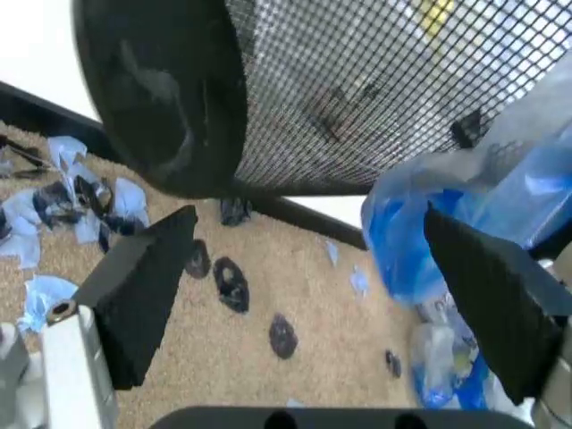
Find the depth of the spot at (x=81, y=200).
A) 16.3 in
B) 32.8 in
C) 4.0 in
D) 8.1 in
A

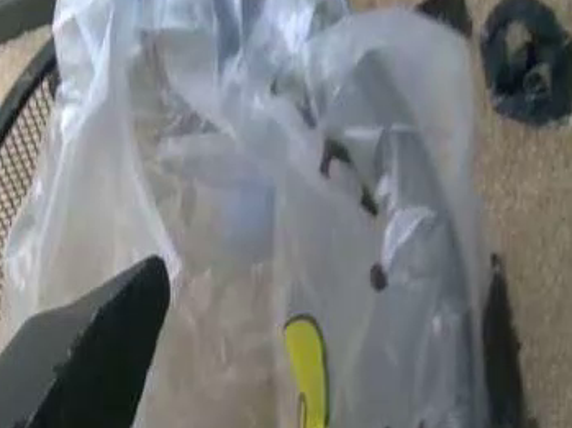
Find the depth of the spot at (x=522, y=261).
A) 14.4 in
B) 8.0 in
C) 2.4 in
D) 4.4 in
A

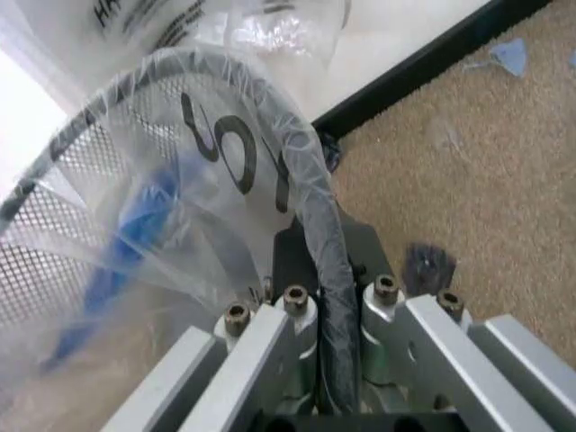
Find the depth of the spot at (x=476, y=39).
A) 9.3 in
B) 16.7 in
B

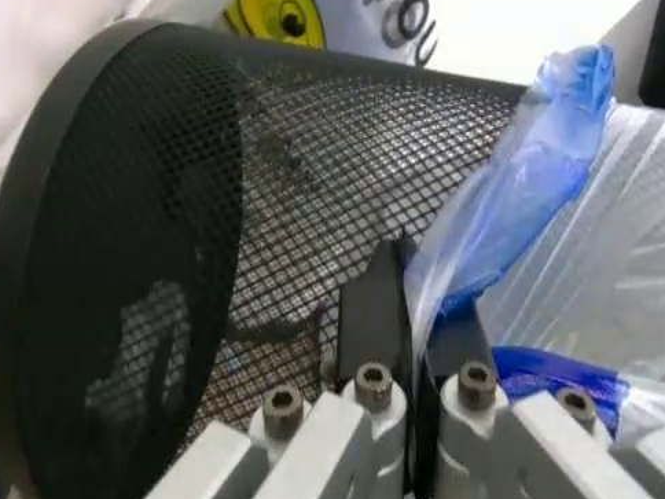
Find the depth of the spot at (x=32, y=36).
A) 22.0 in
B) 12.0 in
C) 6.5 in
B

